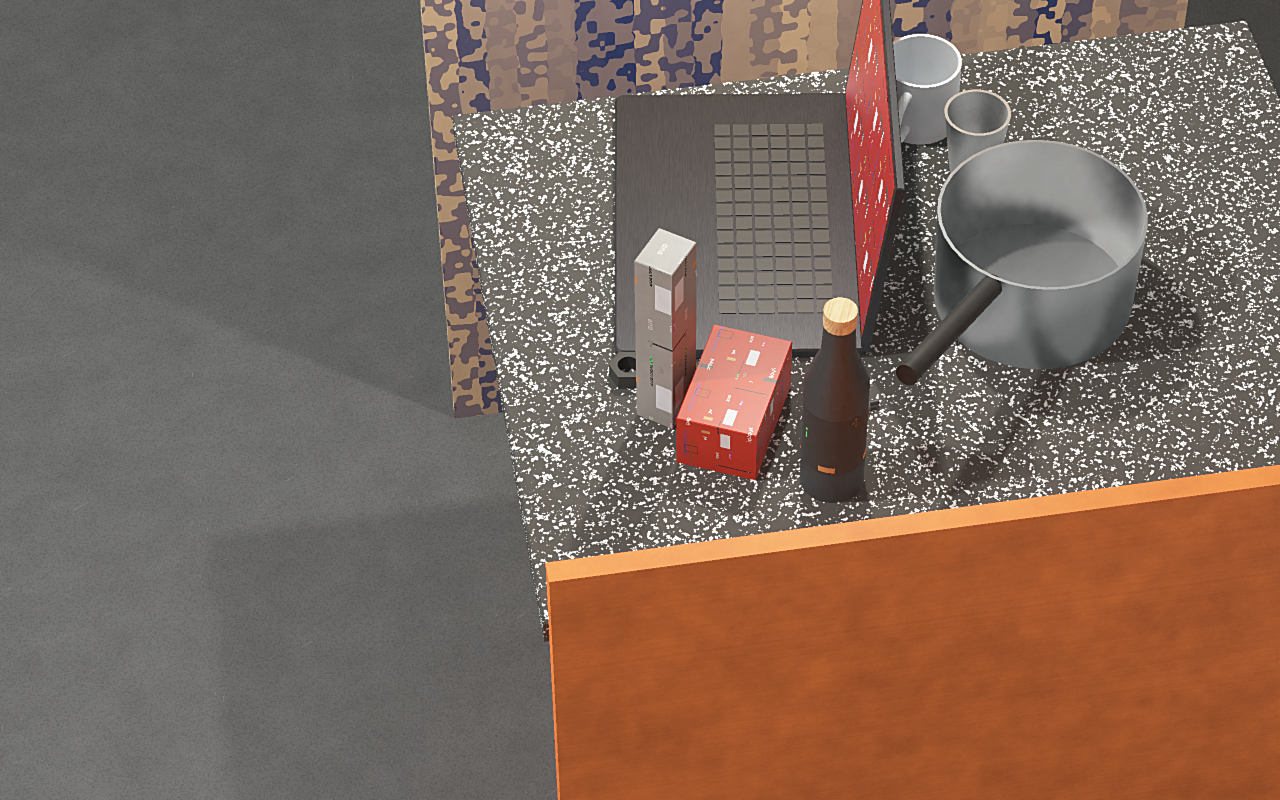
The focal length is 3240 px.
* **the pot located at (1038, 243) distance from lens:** 3.2 m
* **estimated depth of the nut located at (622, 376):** 3.1 m
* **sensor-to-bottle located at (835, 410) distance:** 2.9 m
